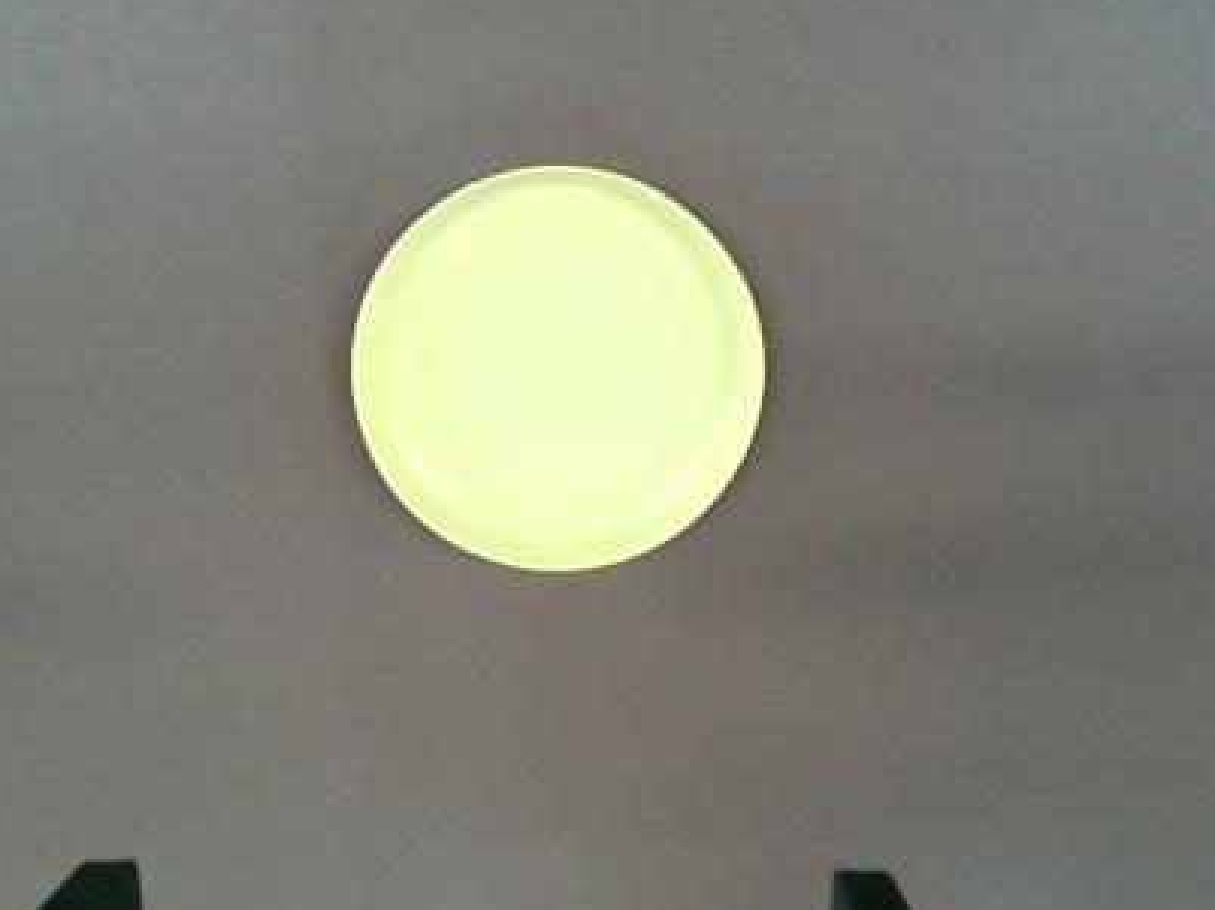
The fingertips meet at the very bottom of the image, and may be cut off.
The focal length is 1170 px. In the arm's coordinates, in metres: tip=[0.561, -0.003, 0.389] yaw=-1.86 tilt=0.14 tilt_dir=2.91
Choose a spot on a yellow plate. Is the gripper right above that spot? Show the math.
Yellow plate: pixel (557, 334)
Going straight down, the gripper lands at: (536, 385)
Gap right in the image ~ 0.011 m
Gap up in the image ~ 0.024 m
Image right, in the arm's axes = (cos(yaw), sin(yaw)) = (cos(-1.86), sin(-1.86)) = (-0.285, -0.958)
Image up, in the arm's axes = (-sin(yaw), cos(yaw)) = (0.958, -0.285)
Move = gap right * image right + gap up * image up = 0.011 * (-0.285, -0.958) + 0.024 * (0.958, -0.285) = (0.020, -0.017) m
Target = tip + move = (0.561, -0.003) + (0.020, -0.017) = (0.581, -0.020) m
Distance to move = sqrt(0.020**2 + (-0.017)**2) = 0.026 m
Lined up (within 0.02 m)? 0.026 >= 0.02, so no
